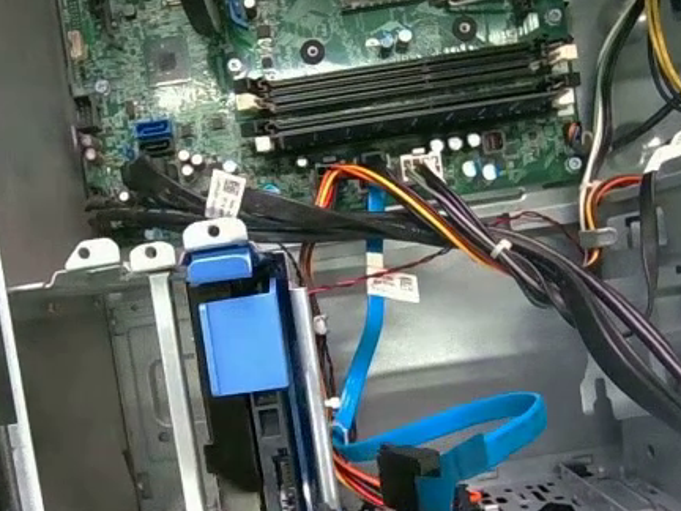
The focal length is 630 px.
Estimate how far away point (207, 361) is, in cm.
17.2
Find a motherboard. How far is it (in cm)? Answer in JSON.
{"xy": [268, 54], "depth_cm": 30.7}
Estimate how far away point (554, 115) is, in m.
0.30
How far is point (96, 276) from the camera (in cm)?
18.6
